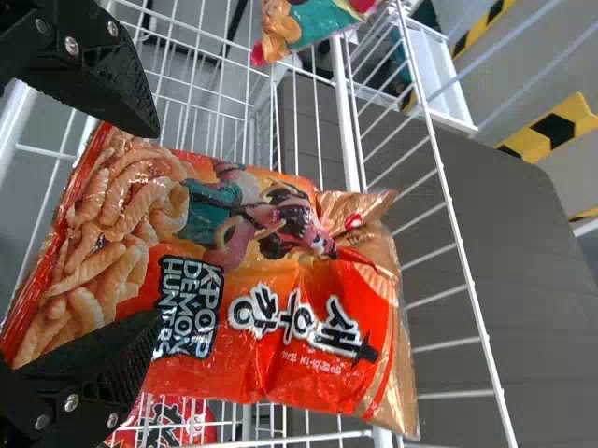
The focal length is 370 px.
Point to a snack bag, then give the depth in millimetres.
(280, 346), 201 millimeters
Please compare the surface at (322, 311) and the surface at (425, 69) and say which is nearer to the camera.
surface at (322, 311)
